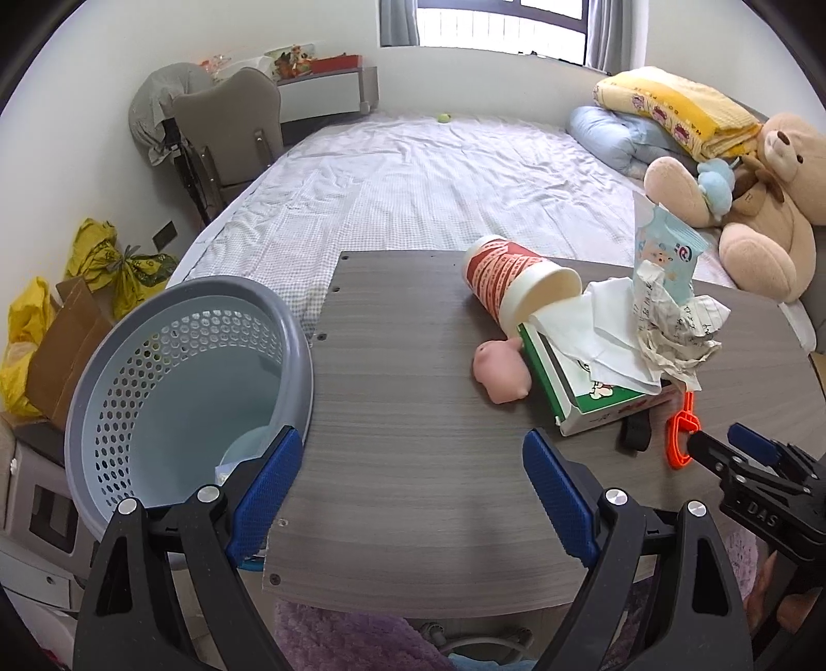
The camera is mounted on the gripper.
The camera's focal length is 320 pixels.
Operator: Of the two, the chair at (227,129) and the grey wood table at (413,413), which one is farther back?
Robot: Looks like the chair.
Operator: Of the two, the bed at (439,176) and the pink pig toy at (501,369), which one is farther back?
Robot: Looks like the bed.
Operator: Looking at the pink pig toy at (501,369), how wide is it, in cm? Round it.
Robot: About 4 cm, judging by the image.
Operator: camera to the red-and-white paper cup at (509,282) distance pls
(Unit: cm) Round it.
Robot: Somewhere near 20 cm.
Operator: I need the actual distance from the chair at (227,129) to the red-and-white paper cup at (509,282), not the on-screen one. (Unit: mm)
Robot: That's roughly 1235 mm.
